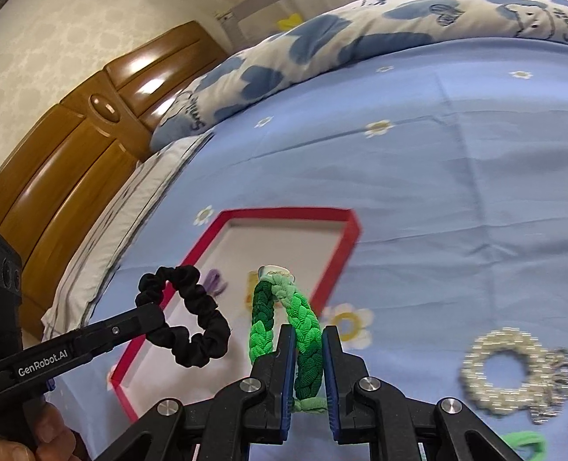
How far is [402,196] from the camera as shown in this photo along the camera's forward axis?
0.257 metres

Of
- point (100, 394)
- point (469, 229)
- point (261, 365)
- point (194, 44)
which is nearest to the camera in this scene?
point (261, 365)

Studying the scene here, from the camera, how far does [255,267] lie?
0.301 metres

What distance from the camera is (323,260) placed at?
0.257 m

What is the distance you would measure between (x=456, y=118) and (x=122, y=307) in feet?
2.024

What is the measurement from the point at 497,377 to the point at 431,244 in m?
0.124

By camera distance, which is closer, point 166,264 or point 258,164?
point 166,264

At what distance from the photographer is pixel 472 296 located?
15.7 centimetres

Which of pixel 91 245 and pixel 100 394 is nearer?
pixel 100 394

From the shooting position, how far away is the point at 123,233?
0.602 meters

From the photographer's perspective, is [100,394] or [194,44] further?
[194,44]

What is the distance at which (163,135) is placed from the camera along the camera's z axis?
91.1 cm

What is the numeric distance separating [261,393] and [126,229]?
673 mm

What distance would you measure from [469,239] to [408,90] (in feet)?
1.169

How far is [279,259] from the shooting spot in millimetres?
291

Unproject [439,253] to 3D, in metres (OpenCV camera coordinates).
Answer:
(0.127, 0.016, 0.195)

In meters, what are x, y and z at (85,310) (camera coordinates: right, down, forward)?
(-0.458, 0.163, 0.474)

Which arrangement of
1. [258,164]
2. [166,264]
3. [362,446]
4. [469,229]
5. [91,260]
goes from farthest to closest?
1. [91,260]
2. [258,164]
3. [166,264]
4. [469,229]
5. [362,446]

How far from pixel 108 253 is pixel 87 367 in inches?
11.80

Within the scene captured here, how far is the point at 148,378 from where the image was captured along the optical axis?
0.851 ft

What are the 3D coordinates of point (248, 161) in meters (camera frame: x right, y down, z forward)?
(-0.069, -0.134, 0.512)

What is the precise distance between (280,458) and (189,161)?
0.776 m

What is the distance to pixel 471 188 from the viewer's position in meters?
0.215
